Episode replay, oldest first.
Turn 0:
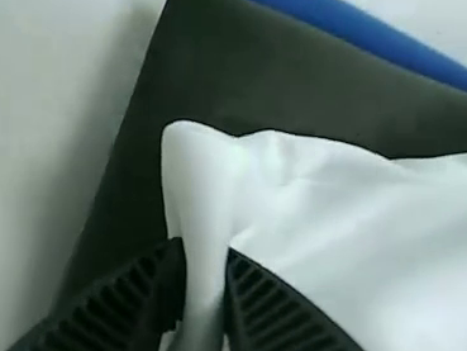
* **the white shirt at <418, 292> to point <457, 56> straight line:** 8.9cm.
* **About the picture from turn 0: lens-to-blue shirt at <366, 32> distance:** 17.0cm.
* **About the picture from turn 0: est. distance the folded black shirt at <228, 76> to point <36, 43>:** 5.6cm.
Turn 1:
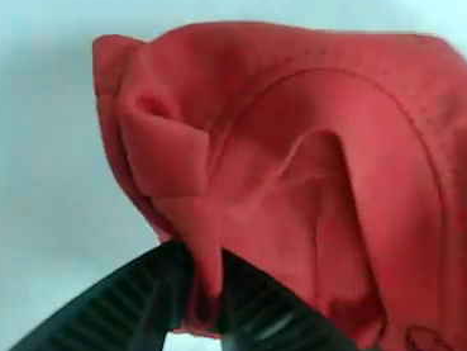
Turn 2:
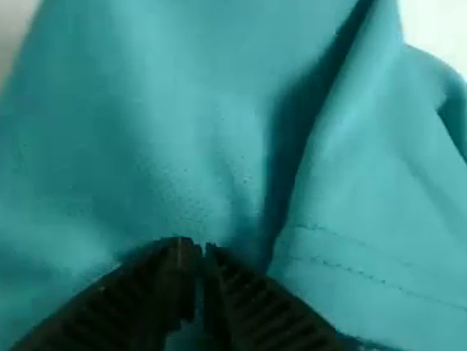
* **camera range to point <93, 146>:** 14.6cm.
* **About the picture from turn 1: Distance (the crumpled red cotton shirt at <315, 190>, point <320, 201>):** 0.3cm.
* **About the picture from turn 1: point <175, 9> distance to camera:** 17.8cm.
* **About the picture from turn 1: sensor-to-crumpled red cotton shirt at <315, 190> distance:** 16.4cm.
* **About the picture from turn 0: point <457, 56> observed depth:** 19.2cm.
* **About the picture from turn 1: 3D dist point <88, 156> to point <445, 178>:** 10.7cm.
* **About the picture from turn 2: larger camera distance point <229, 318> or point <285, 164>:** Point <285, 164>.
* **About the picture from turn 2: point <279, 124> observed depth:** 16.6cm.
